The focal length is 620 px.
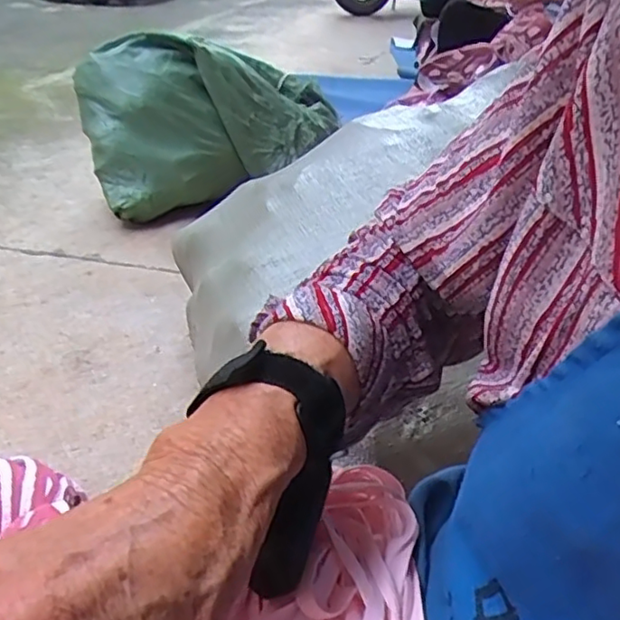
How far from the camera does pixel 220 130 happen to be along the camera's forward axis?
5.445 feet

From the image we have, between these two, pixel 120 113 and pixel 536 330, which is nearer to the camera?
pixel 536 330

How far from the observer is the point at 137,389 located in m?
1.074

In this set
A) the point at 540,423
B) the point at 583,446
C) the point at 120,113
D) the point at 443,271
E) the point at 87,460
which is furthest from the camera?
the point at 120,113

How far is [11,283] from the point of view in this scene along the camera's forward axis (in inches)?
53.31

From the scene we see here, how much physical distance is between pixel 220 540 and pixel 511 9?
7.001 feet

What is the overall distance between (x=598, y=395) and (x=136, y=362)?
102.9 centimetres

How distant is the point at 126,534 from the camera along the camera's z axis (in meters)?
0.182

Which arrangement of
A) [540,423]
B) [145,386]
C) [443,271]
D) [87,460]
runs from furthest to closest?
[145,386] > [87,460] > [443,271] > [540,423]

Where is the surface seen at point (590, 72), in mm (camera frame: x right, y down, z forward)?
(98, -83, 216)

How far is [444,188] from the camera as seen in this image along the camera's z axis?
0.305 m

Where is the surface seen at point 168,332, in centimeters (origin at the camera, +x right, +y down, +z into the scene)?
(-28.1, 4.4, 122.8)

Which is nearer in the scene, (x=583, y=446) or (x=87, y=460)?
(x=583, y=446)

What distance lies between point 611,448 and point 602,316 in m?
0.046

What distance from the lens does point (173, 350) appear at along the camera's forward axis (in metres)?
1.176

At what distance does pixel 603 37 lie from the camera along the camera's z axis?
213 millimetres

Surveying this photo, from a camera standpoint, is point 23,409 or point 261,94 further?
point 261,94

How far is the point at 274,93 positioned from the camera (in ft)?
5.717

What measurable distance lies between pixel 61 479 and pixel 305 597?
0.568 m

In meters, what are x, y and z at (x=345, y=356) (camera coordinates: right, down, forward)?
(0.016, 0.021, 0.275)

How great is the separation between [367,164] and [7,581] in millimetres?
823

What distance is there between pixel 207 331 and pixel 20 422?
414 mm

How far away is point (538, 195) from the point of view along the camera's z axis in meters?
0.235
